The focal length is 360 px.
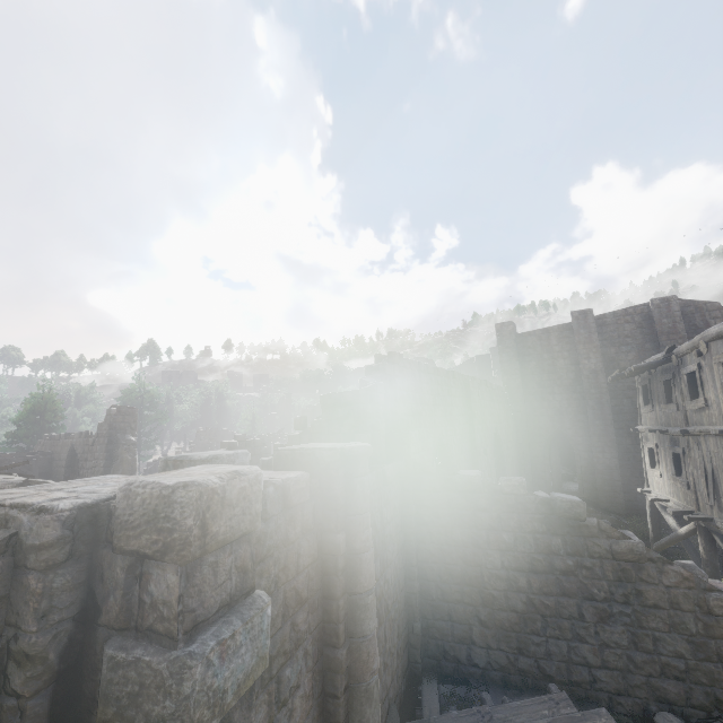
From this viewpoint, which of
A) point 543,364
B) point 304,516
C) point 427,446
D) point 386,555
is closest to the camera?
point 304,516

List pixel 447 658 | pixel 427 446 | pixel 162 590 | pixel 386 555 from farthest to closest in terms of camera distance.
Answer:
pixel 427 446, pixel 447 658, pixel 386 555, pixel 162 590

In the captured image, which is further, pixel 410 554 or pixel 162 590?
pixel 410 554

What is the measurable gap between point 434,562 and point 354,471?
5641 mm

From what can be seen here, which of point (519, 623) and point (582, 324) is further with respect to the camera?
point (582, 324)

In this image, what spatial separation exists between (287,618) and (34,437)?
37.4 metres

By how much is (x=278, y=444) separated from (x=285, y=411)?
47943mm

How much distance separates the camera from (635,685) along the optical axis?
8172 mm

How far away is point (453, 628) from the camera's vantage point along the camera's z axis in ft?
31.7

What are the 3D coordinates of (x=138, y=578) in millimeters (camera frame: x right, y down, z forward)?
(-1393, 1358, 2258)

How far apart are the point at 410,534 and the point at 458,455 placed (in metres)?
6.20

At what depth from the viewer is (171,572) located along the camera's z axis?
218cm

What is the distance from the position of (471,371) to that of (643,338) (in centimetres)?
3683

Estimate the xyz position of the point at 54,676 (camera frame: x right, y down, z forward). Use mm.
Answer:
(-1839, 1887, 2168)

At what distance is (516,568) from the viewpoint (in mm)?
9383

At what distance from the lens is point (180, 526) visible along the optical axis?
7.20ft

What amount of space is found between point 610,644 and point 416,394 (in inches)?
319

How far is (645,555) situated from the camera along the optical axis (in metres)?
8.51

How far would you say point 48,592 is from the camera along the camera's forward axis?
7.14ft

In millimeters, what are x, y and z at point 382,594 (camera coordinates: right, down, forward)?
(477, 5324, 8250)

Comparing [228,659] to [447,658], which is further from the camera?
[447,658]

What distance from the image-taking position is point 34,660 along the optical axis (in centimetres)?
209

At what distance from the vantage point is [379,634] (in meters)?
7.83
